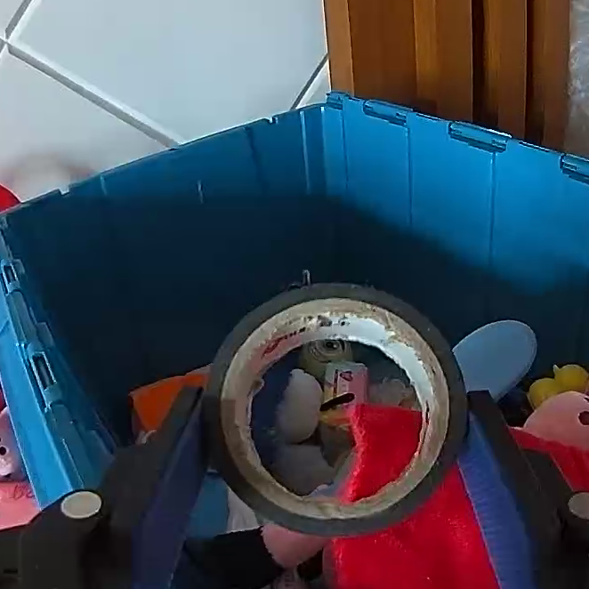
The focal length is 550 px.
A grasp on the tape roll at (313, 314) requires a jaw opening of about 0.05 m.
The z-distance from the camera to the tape roll at (313, 314) is 0.12 m.
